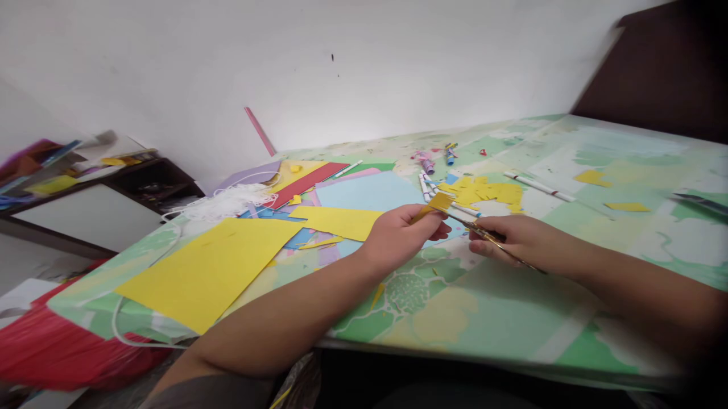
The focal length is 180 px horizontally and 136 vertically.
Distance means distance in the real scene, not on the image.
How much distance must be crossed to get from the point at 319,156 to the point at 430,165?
457mm

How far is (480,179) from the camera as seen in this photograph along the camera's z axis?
1.244 feet

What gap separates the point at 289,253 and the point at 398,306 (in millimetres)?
198

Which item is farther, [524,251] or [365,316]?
[365,316]

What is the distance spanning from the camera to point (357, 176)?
491 mm

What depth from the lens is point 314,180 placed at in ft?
1.682

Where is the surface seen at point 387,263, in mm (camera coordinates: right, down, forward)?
(19, 70, 162)

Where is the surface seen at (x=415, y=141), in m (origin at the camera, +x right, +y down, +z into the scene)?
(0.186, -0.327, 0.683)

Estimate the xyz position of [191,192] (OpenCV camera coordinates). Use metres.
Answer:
(-1.175, -0.119, 1.201)

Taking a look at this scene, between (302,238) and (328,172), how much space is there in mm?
310

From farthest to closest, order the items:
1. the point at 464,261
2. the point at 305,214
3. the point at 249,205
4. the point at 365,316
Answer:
the point at 249,205 > the point at 305,214 > the point at 464,261 > the point at 365,316

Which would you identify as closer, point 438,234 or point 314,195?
point 438,234

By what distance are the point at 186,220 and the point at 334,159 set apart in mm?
485

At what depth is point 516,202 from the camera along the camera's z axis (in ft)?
1.012

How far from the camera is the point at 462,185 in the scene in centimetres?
37.0

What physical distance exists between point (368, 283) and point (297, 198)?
33.2cm

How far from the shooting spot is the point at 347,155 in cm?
66.7

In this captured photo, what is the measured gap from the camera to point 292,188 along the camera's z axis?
491mm

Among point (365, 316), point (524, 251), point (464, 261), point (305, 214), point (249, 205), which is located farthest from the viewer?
point (249, 205)

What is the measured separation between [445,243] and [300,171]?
20.39 inches

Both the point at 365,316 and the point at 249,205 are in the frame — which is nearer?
the point at 365,316

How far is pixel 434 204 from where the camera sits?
0.178 m

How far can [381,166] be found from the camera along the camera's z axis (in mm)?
524
